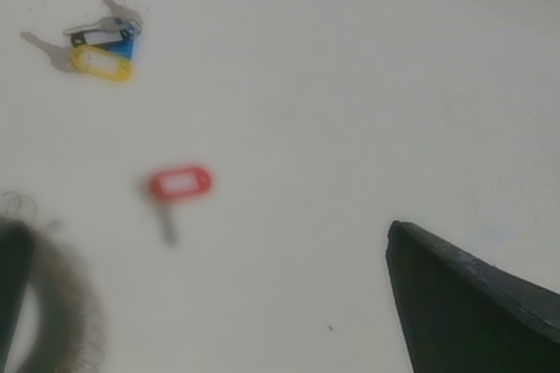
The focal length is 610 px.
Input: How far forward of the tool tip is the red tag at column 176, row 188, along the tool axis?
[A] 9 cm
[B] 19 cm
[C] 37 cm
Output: B
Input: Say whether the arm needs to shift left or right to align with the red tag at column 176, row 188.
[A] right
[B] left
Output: B
